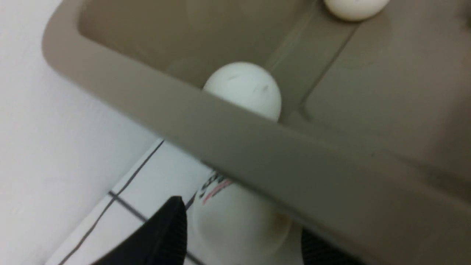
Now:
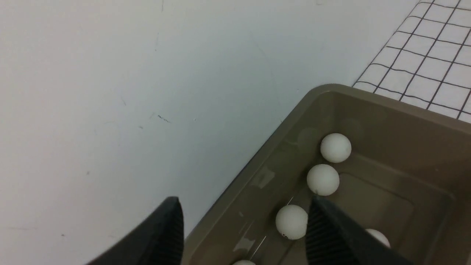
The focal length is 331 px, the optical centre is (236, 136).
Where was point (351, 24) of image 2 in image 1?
out of view
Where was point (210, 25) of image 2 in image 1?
out of view
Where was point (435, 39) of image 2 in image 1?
out of view
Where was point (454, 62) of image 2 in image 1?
out of view
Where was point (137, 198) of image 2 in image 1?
out of view
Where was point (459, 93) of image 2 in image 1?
out of view
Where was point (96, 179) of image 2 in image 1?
out of view
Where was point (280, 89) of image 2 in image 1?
out of view
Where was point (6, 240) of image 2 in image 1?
out of view
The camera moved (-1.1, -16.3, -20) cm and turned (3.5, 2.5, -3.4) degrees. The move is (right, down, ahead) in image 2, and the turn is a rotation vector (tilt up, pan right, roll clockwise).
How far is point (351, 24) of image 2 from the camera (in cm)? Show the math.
Same point in image 1: out of view, so can't triangulate
Depth ≈ 44.7 cm
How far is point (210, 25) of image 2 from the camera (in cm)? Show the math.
Same point in image 1: out of view, so can't triangulate
Depth ≈ 25.8 cm
